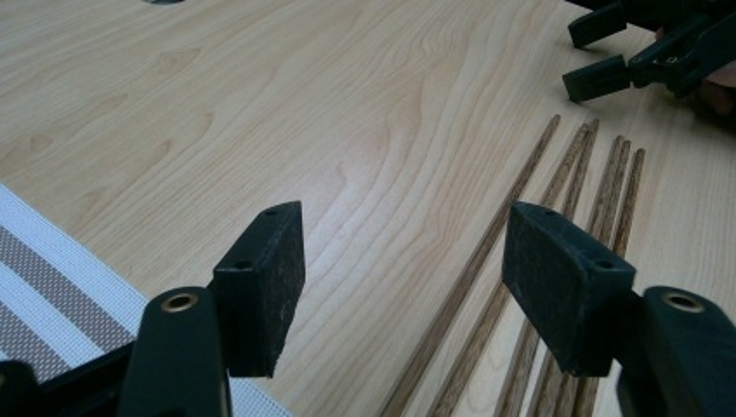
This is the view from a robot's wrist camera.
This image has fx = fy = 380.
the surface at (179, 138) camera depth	23.4 centimetres
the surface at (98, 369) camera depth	6.1 centimetres
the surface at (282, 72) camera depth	27.9 centimetres
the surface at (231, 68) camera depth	27.7 centimetres
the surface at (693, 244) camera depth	21.9 centimetres
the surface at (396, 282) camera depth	19.1 centimetres
